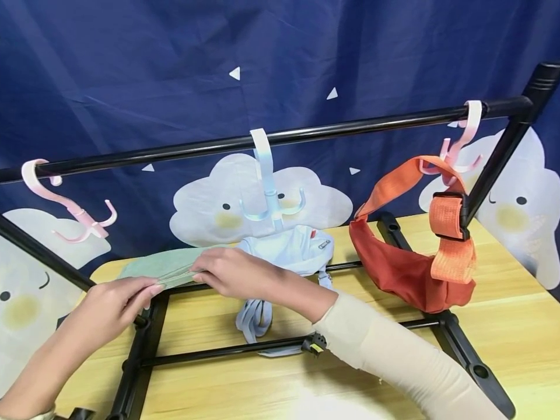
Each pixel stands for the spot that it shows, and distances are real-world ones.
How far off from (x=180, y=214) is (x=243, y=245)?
0.174 m

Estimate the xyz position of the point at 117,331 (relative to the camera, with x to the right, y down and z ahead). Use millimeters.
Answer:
(-210, 175, 358)

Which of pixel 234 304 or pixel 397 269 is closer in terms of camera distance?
pixel 397 269

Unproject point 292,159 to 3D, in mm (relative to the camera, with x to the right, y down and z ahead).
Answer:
(27, -118, 572)

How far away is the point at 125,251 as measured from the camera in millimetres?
752

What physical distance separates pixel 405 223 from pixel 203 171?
49.2cm

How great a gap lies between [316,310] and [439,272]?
163 millimetres

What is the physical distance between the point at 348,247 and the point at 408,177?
1.130ft

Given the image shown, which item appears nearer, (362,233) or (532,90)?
(532,90)

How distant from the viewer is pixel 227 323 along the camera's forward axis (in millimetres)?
561

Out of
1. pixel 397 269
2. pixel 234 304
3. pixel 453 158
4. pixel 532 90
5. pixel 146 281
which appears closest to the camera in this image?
pixel 532 90

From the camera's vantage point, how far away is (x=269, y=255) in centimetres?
61.1

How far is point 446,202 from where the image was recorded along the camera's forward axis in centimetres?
32.3

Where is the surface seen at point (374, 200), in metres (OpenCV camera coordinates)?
(0.152, -0.018, 0.435)

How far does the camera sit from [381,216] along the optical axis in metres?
0.685

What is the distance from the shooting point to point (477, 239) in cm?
64.3

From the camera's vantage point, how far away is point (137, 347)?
510 mm

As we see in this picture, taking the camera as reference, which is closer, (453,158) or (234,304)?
(453,158)

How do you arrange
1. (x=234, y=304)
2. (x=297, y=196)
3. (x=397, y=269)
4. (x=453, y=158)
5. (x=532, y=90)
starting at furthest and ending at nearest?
(x=297, y=196) → (x=234, y=304) → (x=397, y=269) → (x=453, y=158) → (x=532, y=90)

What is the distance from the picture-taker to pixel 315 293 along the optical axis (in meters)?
0.377

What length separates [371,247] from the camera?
521mm

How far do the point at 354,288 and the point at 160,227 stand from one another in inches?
19.58

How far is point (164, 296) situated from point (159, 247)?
0.191 meters
